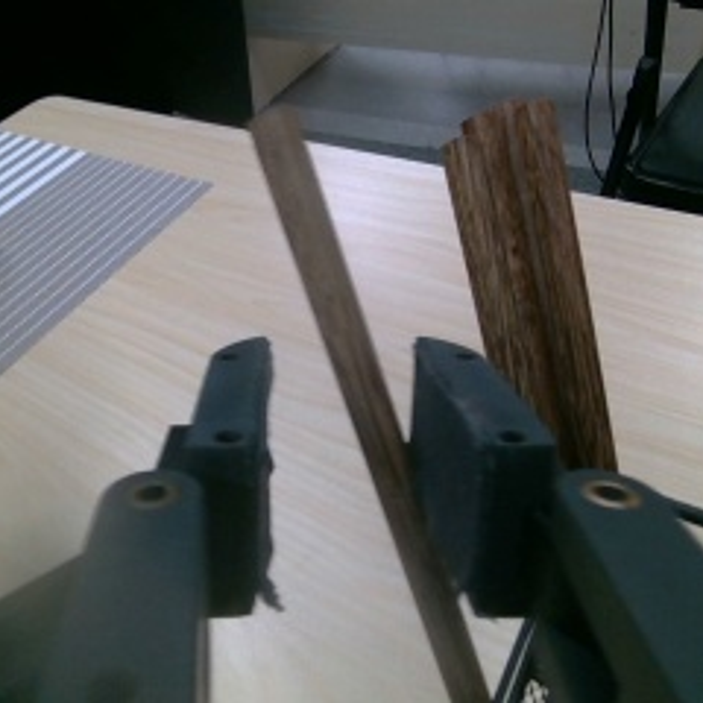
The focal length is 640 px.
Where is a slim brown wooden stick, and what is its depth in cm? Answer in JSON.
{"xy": [505, 159], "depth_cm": 12.3}
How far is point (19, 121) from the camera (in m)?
0.647
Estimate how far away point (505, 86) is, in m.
1.844
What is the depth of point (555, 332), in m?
0.122
